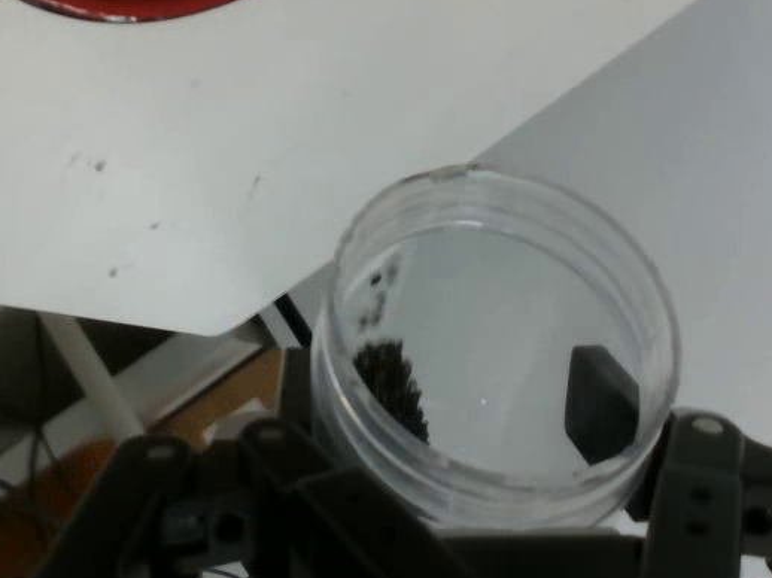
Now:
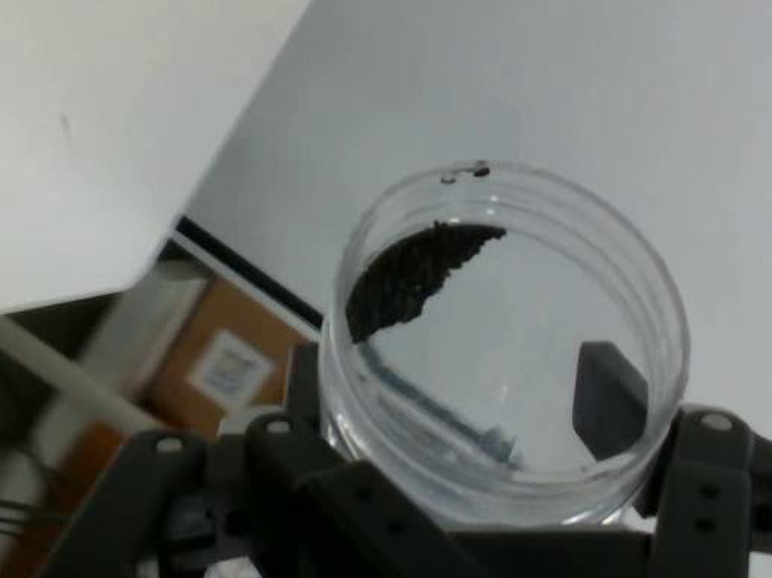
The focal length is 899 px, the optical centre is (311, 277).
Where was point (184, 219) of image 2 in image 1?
[284, 296]
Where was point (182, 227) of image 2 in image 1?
[279, 301]
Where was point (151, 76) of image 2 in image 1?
[339, 170]
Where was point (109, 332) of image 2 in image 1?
[158, 360]
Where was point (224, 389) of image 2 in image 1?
hidden
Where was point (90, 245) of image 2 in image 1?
[210, 290]
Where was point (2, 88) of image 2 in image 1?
[229, 140]
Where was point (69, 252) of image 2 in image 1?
[192, 290]
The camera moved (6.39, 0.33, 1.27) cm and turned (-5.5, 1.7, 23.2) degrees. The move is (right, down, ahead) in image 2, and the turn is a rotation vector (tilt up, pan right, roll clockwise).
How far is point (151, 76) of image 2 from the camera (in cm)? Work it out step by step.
In image 1: (339, 170)
Lens distortion: small
Corrected for the turn = (339, 170) rotated by (5.5, -1.7, -23.2) degrees = (251, 86)
Disparity in x = 251 - 151 = 100 px
Pixels from centre = 251 - 311 = -60 px
Depth = (focal length * move right - pixels from centre * move ahead) / disparity = (899 * 6.39 - (-60) * 1.27) / 100 = (5744.61 - (-76.2)) / 100 = 5820.81 / 100 = 58.2 cm
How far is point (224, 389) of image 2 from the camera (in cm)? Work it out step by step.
In image 1: hidden, so can't triangulate
Depth ~ 131.9 cm
